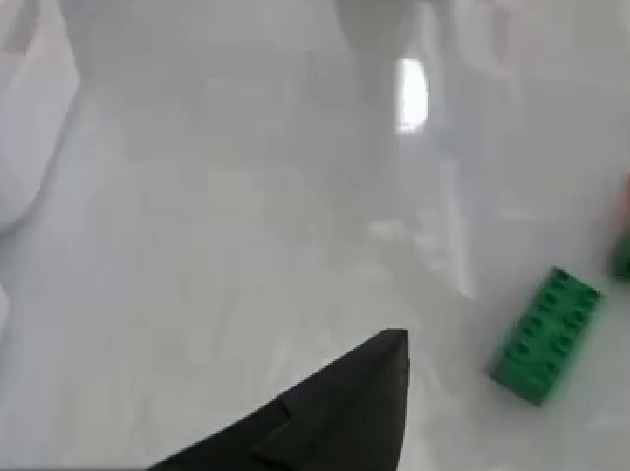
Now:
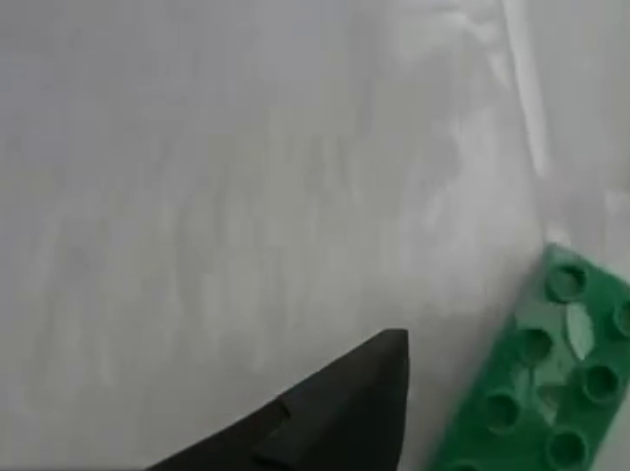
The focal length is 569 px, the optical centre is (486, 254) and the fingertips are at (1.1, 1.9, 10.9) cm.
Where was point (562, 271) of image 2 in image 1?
[560, 276]
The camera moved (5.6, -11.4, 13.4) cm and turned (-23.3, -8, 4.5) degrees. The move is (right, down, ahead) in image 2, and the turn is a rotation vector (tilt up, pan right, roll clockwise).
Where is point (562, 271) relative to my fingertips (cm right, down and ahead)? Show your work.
In image 1: (560, 276)
Lens distortion: small
With the camera's turn undone = (560, 276) rotated by (23.3, 8, -4.5) degrees = (645, 21)
Shift in y = 21 - 271 = -250 px
Pixels from centre = 21 - 254 = -233 px
Depth = (focal length * move down - pixels from centre * move ahead) / shift = (569 * (-11.4) - (-233) * 13.4) / (-250) = (-6486.6 - (-3122.2)) / (-250) = -3364.4 / (-250) = 13.5 cm
Right of the camera = (x - centre x) * depth / focal length = (562 - 486) * 13.5 / 569 = 1.8 cm
Down from the camera = (y - centre y) * depth / focal length = (271 - 254) * 13.5 / 569 = 0.4 cm
From the fingertips = (right, down, depth) - fingertips = (1.8, 0.4, 13.5) - (1.1, 1.9, 10.9) = (0.7, -1.5, 2.6) cm
Between the fingers? no
